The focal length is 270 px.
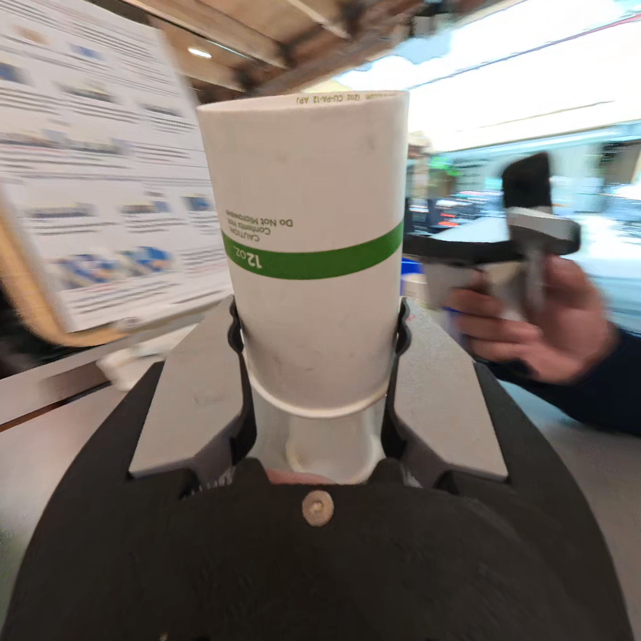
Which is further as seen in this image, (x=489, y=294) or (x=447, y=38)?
(x=447, y=38)

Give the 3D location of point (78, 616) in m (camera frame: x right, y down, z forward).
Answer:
(-0.034, 0.042, 0.038)

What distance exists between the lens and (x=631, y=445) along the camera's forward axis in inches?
10.00

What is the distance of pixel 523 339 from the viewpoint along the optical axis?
215 mm

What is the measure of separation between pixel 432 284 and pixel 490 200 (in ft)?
17.505

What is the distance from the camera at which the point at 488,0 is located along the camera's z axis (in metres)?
2.989

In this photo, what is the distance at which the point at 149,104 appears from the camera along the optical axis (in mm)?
396

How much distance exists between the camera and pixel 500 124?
4.941 meters

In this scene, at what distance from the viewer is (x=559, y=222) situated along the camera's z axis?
152 mm

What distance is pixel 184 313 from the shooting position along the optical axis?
0.368 metres

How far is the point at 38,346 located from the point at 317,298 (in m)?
1.913

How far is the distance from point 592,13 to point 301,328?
21.144 ft

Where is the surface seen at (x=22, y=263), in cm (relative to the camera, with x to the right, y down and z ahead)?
(-30.3, -5.7, 27.3)

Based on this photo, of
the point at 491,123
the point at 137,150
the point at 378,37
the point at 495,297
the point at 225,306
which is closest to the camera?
the point at 225,306

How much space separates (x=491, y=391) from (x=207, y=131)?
0.107 metres

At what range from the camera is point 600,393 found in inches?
9.61

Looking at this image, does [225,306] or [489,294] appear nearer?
[225,306]

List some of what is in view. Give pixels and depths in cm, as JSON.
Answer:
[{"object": "white paper cup", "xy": [305, 215], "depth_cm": 7.3}]
